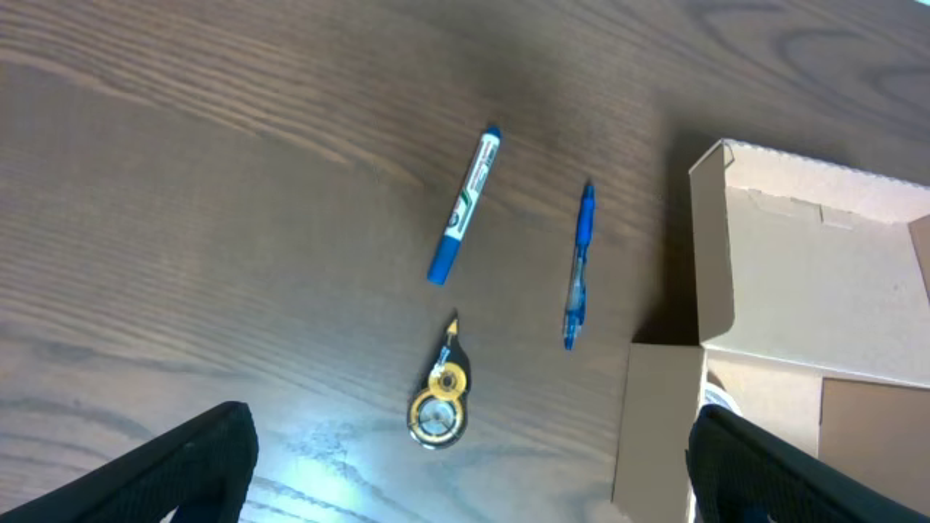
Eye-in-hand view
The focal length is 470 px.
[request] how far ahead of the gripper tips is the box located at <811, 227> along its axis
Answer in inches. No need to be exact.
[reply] Approx. 10 in.
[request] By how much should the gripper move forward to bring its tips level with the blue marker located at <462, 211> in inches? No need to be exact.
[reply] Approx. 11 in.
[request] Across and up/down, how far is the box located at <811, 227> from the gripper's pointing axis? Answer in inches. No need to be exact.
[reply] The gripper should go 10 in right and 2 in down.
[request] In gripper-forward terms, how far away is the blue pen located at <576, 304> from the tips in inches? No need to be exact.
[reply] 11 in in the pointing direction.
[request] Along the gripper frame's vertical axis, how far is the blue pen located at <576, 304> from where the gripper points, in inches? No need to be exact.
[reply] The gripper should go 5 in down.
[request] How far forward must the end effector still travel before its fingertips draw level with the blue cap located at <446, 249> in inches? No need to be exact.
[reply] Still 11 in.
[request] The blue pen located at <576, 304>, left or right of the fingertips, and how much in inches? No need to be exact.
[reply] I'd say 4 in right.
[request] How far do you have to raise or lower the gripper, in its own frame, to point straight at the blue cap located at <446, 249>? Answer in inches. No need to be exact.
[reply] Shift 3 in down.
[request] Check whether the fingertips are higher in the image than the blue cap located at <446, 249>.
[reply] No.
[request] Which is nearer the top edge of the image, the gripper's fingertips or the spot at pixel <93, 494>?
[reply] The gripper's fingertips are nearer the top of the image than the spot at pixel <93, 494>.
